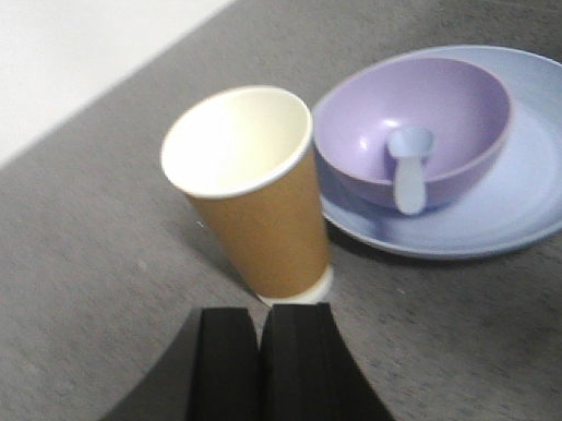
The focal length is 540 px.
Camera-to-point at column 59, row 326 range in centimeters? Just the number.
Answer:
42.5
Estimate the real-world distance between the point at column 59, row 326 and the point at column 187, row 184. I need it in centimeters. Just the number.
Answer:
20.0
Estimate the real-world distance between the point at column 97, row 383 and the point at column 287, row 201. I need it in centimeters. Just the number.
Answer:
20.3
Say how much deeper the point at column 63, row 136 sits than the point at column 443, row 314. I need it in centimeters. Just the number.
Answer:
28.0
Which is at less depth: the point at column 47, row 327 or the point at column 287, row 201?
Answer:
point at column 287, row 201
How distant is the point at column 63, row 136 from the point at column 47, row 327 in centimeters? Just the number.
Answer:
27.6
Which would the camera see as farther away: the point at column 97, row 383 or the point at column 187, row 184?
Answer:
point at column 97, row 383
